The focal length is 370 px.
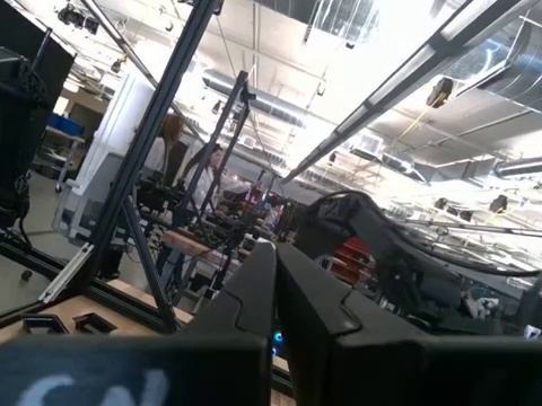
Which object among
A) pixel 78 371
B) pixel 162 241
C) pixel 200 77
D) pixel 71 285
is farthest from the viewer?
pixel 200 77

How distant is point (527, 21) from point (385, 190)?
282.0 centimetres

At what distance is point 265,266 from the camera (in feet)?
0.283

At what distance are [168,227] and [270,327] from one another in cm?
192.9

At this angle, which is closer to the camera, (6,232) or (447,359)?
(447,359)

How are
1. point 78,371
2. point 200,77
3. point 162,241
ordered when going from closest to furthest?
1. point 78,371
2. point 162,241
3. point 200,77

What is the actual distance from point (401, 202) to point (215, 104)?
2.649m

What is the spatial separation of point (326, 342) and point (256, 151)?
4607 millimetres

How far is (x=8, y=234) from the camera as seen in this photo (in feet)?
2.461

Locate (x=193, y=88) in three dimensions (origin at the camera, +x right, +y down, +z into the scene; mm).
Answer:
(-957, -1411, 4420)

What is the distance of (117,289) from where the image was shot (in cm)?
76.9

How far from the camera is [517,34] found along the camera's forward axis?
2.047m

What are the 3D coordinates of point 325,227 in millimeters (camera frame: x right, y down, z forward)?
(90, 41, 630)

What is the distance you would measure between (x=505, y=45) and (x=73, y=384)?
2.560 meters

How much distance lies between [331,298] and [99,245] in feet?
2.470

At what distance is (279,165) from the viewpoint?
4.661 m

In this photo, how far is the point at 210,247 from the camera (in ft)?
6.210

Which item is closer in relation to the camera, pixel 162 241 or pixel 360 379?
pixel 360 379

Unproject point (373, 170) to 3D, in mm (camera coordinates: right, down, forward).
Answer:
(1260, -404, 4713)

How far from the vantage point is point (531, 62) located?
81.75 inches

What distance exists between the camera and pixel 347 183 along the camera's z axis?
4722 millimetres

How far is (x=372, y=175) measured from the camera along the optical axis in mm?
4717

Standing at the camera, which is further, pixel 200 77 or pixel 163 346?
pixel 200 77
